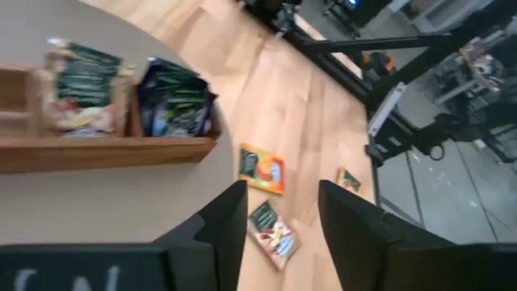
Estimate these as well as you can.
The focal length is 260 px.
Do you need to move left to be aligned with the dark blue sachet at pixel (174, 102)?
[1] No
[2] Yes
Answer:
[2]
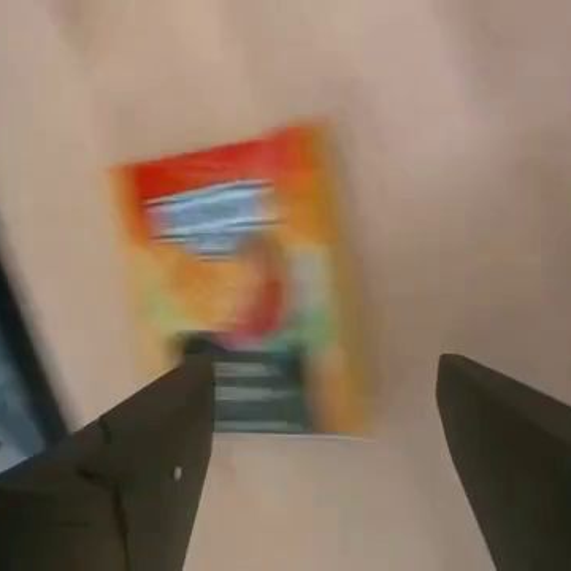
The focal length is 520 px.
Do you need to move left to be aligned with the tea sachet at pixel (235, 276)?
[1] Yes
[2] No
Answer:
[1]
